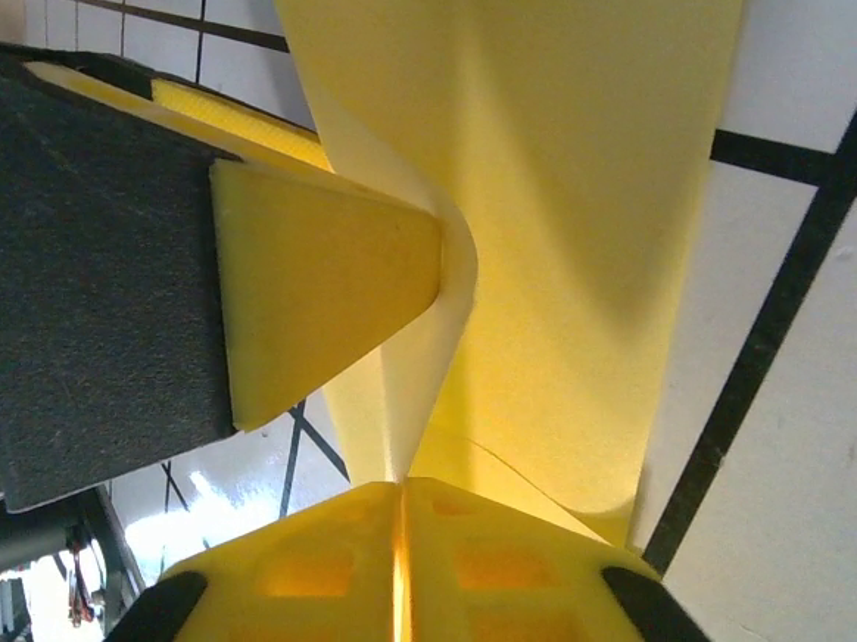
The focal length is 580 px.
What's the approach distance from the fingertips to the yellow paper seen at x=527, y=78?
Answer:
37 millimetres.
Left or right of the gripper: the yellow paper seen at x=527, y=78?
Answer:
Right.
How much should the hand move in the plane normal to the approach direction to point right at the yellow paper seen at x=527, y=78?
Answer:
Right 22 millimetres, then up 61 millimetres.
